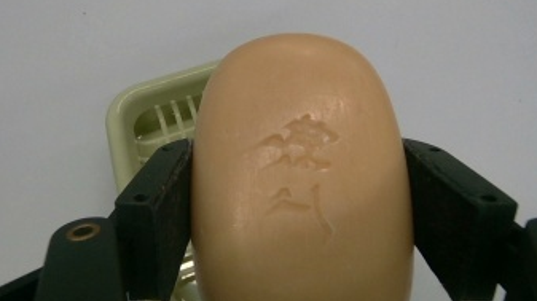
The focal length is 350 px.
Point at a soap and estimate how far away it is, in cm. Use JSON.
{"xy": [303, 211], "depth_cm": 6.9}
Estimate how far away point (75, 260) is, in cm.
5.7
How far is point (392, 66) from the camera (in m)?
0.22
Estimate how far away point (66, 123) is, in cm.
20.3
